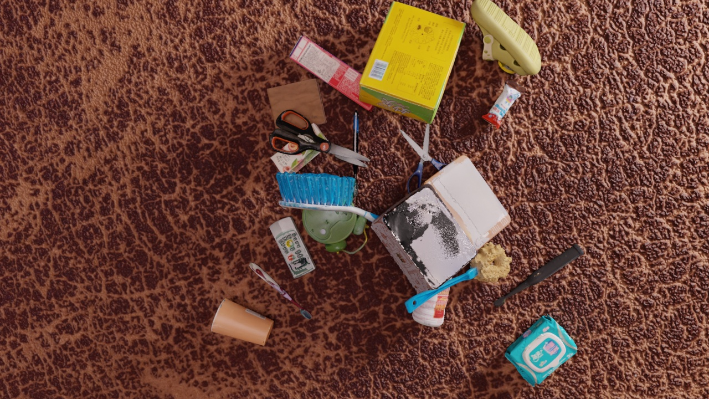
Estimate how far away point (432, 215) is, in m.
0.977
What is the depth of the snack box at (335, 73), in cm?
107.7
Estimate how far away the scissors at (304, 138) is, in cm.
106.0
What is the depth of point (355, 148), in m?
1.099
